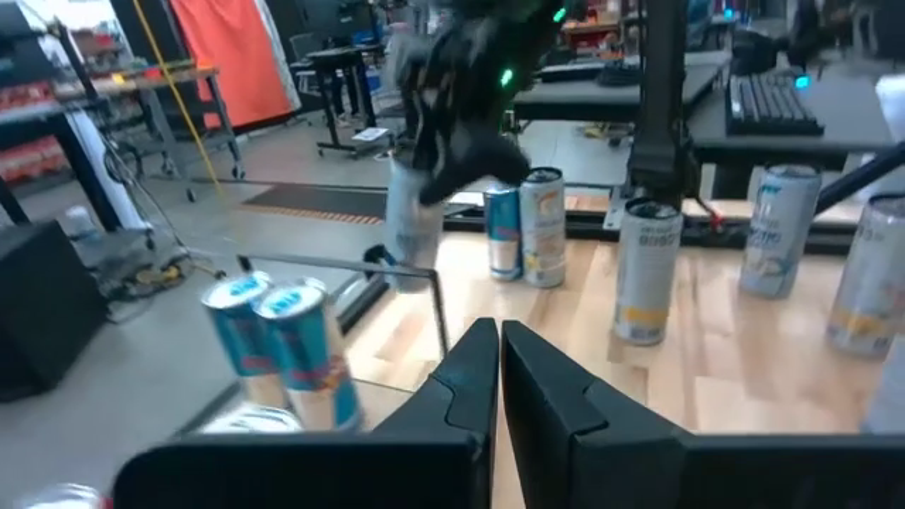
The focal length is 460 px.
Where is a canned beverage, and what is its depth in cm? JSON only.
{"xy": [789, 183], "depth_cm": 48.6}
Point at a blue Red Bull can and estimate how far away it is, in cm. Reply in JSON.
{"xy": [231, 297], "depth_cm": 34.6}
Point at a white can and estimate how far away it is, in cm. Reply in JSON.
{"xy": [868, 306], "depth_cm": 42.6}
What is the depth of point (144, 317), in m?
2.290
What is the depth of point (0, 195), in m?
2.417
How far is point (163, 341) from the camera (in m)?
2.091
